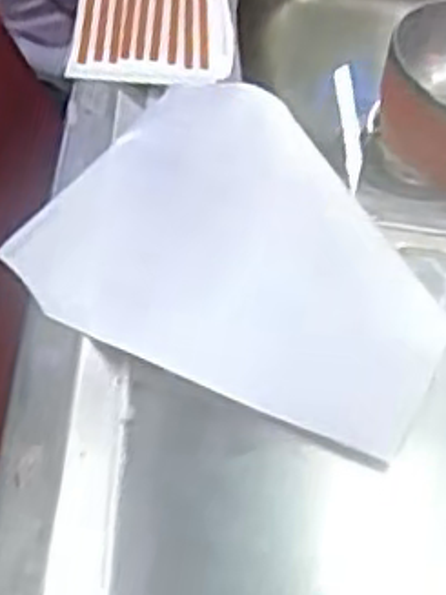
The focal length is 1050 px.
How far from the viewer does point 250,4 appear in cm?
82.8

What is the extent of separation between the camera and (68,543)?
0.363m

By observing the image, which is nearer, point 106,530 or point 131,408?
point 106,530

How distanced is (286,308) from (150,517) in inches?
4.68

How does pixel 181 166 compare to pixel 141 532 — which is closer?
pixel 141 532

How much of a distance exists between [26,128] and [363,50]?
264mm

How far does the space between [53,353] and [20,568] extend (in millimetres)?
107

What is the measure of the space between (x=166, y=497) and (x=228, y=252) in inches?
5.43

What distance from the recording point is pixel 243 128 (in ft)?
1.812

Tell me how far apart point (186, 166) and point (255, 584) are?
24.4 cm

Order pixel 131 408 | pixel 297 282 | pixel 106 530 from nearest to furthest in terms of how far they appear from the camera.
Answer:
pixel 106 530 → pixel 131 408 → pixel 297 282

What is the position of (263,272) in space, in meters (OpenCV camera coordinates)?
(0.018, -0.011, 0.475)

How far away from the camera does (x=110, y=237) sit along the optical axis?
493 millimetres

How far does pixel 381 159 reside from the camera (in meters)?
0.693

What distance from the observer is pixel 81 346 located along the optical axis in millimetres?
436

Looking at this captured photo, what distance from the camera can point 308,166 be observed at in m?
0.525

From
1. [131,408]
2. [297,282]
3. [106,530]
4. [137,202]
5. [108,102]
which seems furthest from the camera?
[108,102]

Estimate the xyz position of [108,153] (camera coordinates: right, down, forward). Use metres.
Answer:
(-0.058, -0.071, 0.541)

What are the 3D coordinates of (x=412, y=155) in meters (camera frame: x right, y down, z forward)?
(0.108, -0.080, 0.618)

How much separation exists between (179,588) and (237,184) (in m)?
0.227

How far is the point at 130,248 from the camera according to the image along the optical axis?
0.490 metres

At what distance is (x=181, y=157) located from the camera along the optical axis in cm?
54.6

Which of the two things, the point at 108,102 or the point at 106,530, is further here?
the point at 108,102
